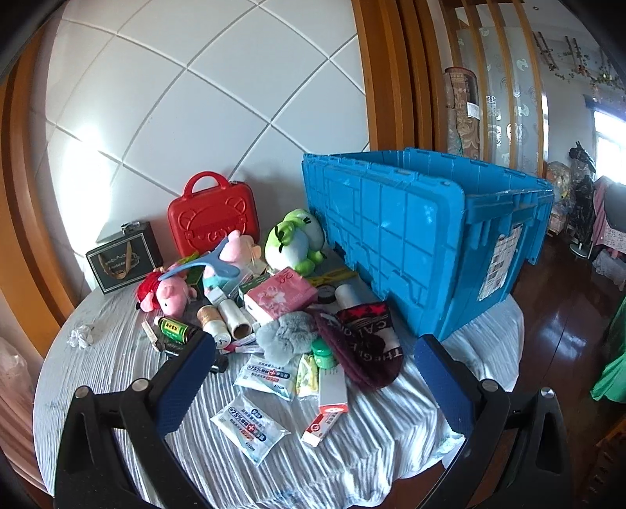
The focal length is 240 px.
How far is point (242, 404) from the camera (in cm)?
33.4
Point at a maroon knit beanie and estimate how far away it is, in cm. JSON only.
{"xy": [366, 345], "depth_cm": 40.0}
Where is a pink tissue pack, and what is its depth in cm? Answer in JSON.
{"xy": [279, 294], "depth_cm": 44.5}
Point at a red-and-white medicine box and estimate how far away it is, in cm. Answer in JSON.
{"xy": [332, 396], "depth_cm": 31.0}
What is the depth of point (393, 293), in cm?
39.8
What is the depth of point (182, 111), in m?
0.65
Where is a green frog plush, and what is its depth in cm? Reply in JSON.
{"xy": [295, 241], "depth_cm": 54.7}
